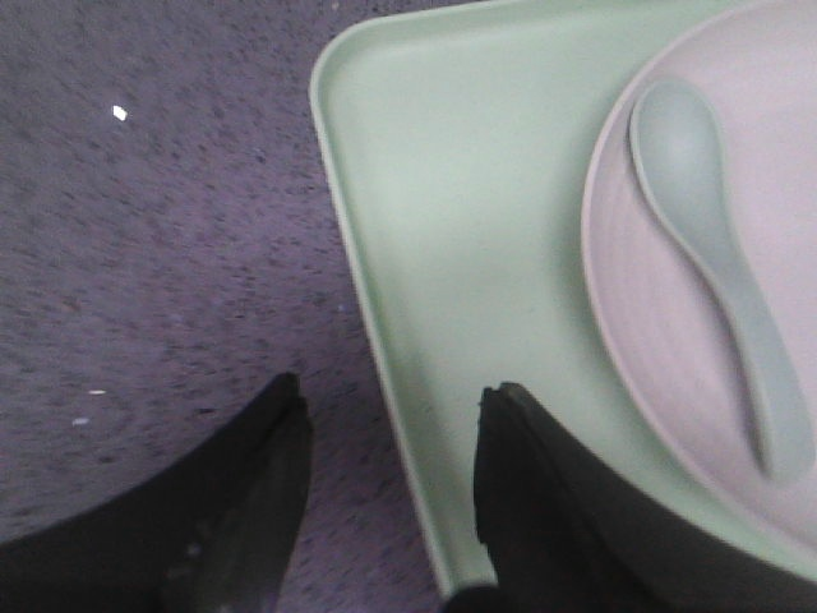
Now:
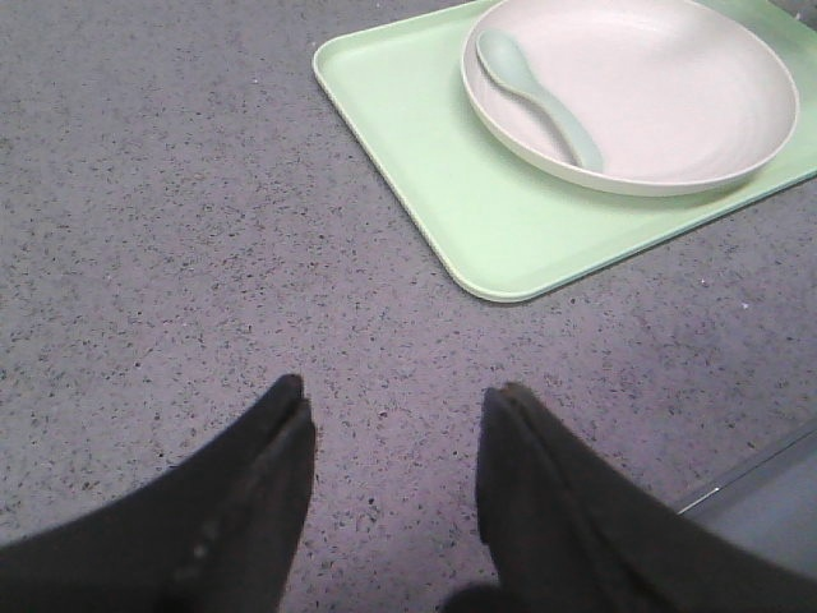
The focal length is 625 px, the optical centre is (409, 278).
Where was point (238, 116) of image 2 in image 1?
[157, 166]
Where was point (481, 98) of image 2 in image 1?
[608, 231]
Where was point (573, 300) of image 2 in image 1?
out of view
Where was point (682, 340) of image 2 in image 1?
out of view
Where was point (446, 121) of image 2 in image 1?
[526, 268]
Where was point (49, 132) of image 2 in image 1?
out of view
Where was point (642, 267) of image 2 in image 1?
out of view
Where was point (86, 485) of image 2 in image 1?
out of view
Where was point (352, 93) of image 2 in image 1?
[374, 156]
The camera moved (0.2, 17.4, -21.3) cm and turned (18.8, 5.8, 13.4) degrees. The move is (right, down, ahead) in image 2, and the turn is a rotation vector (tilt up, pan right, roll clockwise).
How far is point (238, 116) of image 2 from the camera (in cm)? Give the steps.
In image 1: (157, 166)
Lens distortion: small
Without the rotation = (157, 166) rotated by (-18.8, -5.8, -13.4) degrees = (81, 444)
Parallax in y = 444 - 116 = 328 px
Pixels from centre = 444 - 278 = 166 px
Depth = (focal length · move down - pixels from centre · move ahead) / parallax = (625 · 17.4 - 166 · (-21.3)) / 328 = (10875 - (-3535.8)) / 328 = 14410.8 / 328 = 43.9 cm
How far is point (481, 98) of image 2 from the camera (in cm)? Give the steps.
In image 1: (608, 231)
Lens distortion: small
Without the rotation = (608, 231) rotated by (-18.8, -5.8, -13.4) degrees = (551, 398)
Parallax in y = 398 - 98 = 300 px
Pixels from centre = 398 - 278 = 120 px
Depth = (focal length · move down - pixels from centre · move ahead) / parallax = (625 · 17.4 - 120 · (-21.3)) / 300 = (10875 - (-2556)) / 300 = 13431 / 300 = 44.8 cm
